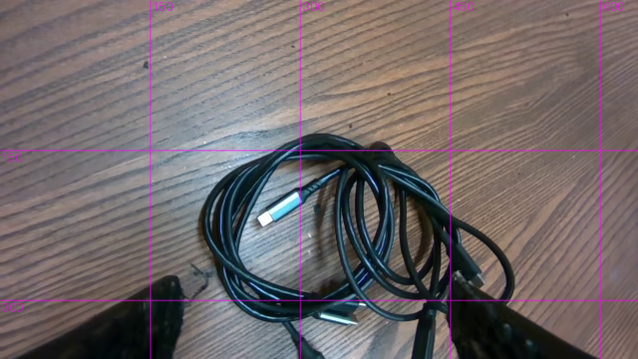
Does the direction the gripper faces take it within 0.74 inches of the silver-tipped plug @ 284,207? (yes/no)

No.

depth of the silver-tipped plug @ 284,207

7.5 inches.

